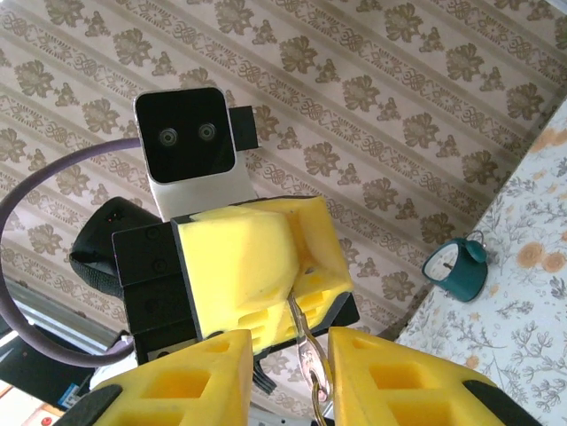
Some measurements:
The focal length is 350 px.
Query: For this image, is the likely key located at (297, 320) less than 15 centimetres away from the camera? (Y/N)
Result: Y
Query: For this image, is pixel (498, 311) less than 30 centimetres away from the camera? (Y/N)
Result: N
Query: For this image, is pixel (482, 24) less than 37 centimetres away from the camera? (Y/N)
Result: N
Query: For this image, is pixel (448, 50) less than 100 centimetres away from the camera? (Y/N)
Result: Y
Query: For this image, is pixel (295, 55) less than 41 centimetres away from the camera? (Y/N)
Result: N
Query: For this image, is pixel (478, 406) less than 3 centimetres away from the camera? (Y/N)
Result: N
